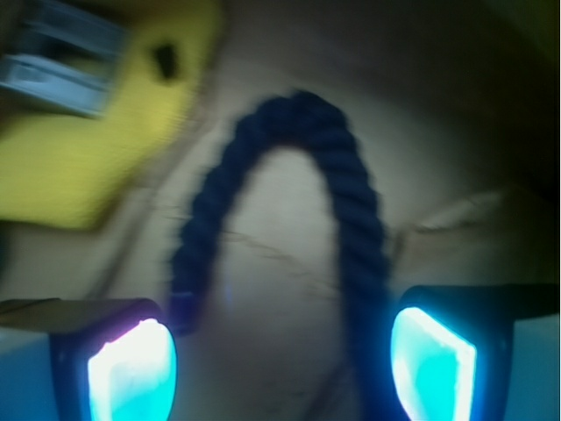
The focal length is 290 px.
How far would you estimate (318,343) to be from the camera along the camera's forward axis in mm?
110

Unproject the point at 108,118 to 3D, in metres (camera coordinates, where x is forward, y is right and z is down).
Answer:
(0.109, -0.061, -0.037)

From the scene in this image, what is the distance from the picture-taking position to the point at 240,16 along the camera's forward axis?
0.11 m

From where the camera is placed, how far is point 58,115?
0.340 ft

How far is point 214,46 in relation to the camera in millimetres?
113

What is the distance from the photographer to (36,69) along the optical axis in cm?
9.9

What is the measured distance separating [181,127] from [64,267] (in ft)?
0.24

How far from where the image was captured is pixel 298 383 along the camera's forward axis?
4.21 inches

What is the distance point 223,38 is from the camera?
0.369 feet

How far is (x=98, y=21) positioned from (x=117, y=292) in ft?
0.34

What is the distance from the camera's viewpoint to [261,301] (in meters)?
0.11

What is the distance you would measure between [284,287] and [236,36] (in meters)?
0.10

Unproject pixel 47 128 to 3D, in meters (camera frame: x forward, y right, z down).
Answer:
(0.102, -0.081, -0.032)

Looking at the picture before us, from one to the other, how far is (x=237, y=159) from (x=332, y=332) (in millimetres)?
78

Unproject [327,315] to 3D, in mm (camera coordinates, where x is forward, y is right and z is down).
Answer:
(112, 24, 39)

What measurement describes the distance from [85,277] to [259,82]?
10.4 centimetres

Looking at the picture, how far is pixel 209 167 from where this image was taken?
4.68 inches

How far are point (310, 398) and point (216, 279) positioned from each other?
58 millimetres
